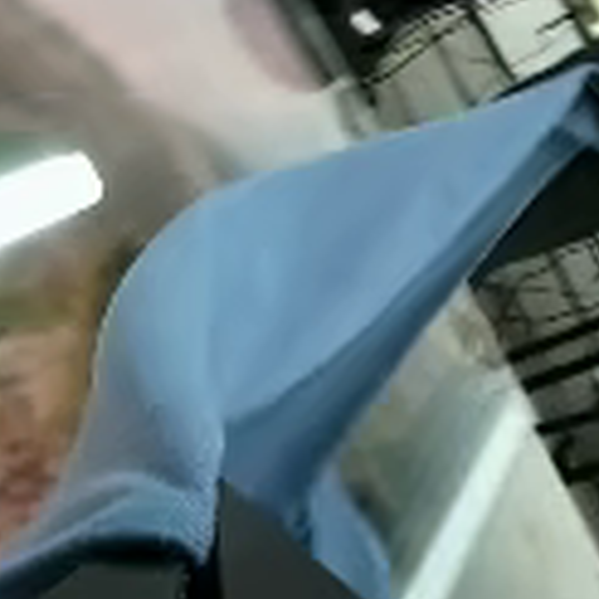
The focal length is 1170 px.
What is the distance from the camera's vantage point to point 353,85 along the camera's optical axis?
1252 mm

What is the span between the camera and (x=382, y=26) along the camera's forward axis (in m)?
2.07

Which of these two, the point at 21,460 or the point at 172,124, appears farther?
the point at 172,124

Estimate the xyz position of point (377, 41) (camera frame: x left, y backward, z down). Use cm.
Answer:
(-13.4, -208.2, -45.1)

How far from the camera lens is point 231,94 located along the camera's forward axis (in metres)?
1.00

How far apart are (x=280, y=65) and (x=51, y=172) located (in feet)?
1.40

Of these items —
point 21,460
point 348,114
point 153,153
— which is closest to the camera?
point 21,460

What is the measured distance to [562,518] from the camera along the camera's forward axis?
1.21 meters

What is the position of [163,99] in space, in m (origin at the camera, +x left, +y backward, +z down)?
(0.104, -0.896, -0.153)

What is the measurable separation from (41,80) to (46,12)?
0.06 meters

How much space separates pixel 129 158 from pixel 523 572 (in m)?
0.54

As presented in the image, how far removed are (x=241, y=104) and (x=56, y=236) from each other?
33.8cm

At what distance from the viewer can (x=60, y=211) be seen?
723mm

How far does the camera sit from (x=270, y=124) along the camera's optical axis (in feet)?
3.40

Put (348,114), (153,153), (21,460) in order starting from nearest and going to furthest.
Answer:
(21,460) < (153,153) < (348,114)

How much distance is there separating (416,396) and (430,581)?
18.0 centimetres

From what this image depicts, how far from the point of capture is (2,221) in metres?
0.67

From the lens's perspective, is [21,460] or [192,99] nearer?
[21,460]

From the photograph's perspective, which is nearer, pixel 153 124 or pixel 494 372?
pixel 153 124

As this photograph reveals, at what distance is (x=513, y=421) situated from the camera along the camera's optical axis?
1.21 m

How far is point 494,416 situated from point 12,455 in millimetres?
668

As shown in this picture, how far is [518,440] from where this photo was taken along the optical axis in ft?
3.94

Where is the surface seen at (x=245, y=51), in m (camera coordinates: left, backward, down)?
(0.048, -1.060, -0.223)
